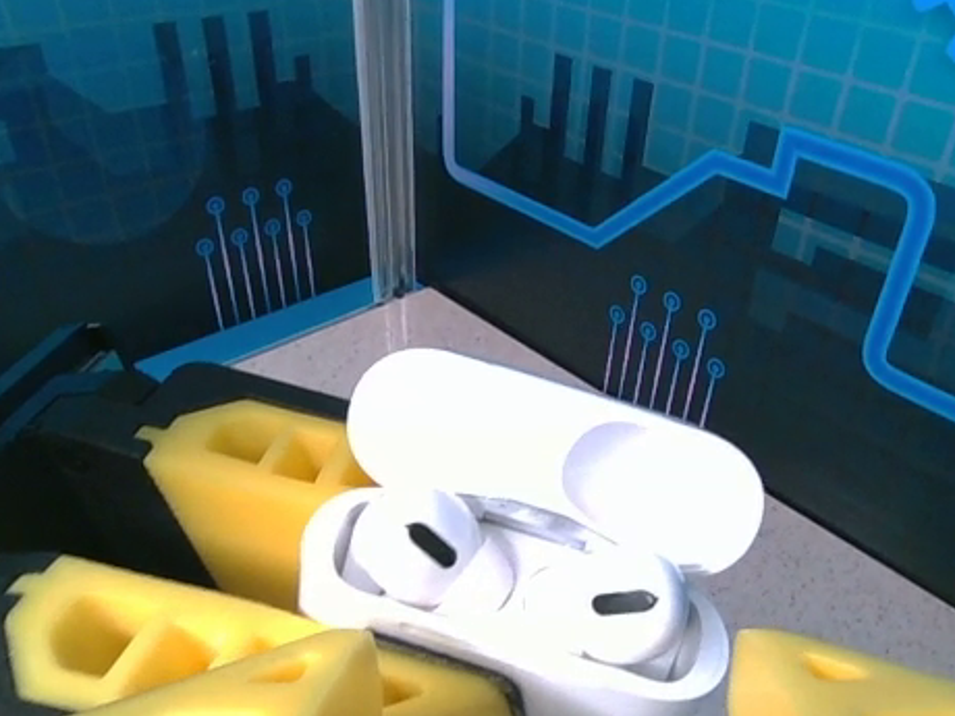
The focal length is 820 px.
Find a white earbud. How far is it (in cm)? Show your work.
Pixel: (420, 544)
Endpoints: (353, 532), (513, 569)
Apparent span = √((513 − 353)² + (569 − 532)²) = 164 px
Real span ≈ 2.2 cm
Distance from the camera = focal length × real span / apparent span = 820 × 2.2 / 164 = 11.0 cm
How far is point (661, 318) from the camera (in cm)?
71.3
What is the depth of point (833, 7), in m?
0.513
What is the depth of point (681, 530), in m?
0.116
